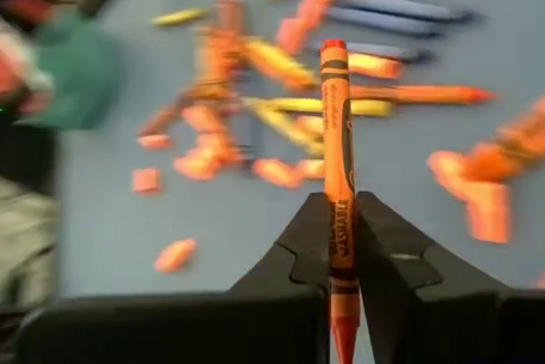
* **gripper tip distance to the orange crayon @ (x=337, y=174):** 1.5 centimeters.
